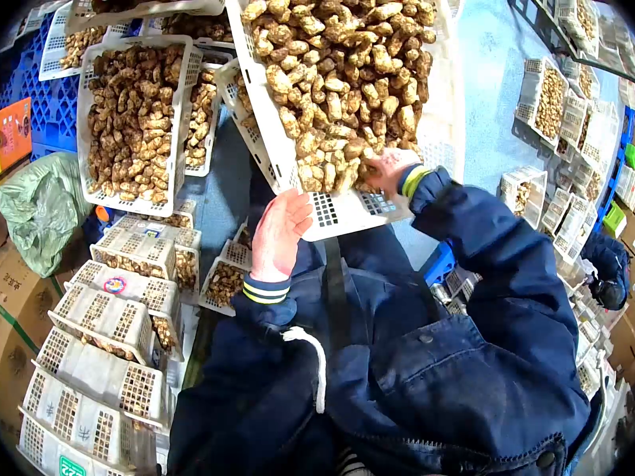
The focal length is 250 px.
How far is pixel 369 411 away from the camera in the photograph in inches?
5.71

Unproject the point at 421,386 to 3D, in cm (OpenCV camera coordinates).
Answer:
(8.5, 12.2, 16.0)

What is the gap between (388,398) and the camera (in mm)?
169

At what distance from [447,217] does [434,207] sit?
32 millimetres

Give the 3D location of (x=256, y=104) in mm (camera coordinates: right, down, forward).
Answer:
(-94, -204, 326)

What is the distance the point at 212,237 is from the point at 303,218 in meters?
0.912

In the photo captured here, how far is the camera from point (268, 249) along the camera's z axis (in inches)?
13.04

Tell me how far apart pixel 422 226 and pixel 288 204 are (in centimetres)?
23.0

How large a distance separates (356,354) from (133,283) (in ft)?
2.501

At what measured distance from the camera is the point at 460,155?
39.5cm

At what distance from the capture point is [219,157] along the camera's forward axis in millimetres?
987

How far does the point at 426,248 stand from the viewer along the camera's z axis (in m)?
1.450

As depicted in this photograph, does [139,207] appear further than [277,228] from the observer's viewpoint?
Yes

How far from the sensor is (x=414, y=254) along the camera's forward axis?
1475 mm

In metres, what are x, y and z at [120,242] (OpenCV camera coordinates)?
(-0.712, 0.016, 0.670)

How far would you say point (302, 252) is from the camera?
0.591m

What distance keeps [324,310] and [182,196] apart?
3.197 feet

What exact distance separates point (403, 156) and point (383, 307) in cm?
27.2

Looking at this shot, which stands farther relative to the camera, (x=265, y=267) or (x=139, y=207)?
(x=139, y=207)

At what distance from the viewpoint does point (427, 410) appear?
5.43 inches
